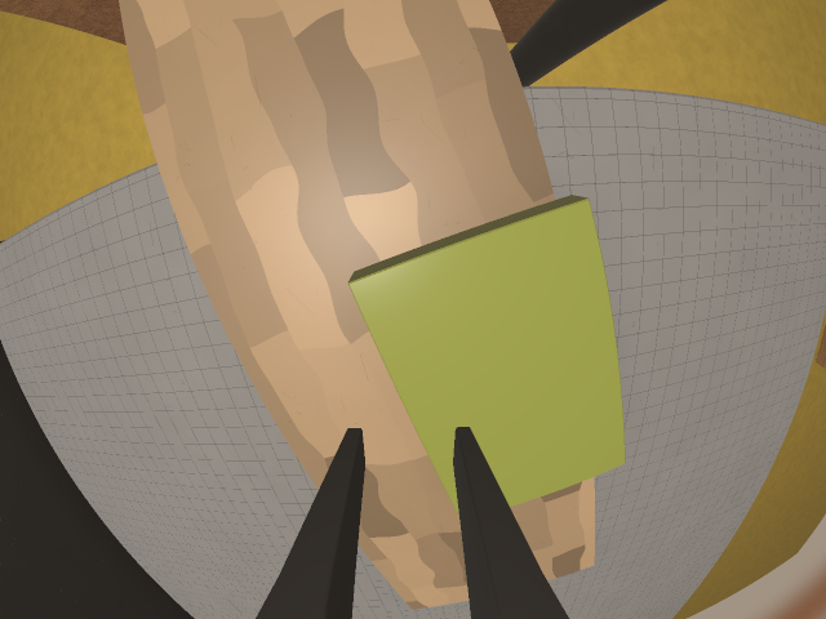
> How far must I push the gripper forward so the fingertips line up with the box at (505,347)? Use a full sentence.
The approach-axis offset between the TCP and the box is 3.5 inches.
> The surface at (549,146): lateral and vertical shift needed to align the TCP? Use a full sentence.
In the wrist camera view, aligning the jaws with the surface at (549,146) takes a move of 3.2 inches to the right and 4.2 inches up.
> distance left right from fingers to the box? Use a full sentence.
The left-right offset of the box with respect to the end effector is 2.1 inches to the right.
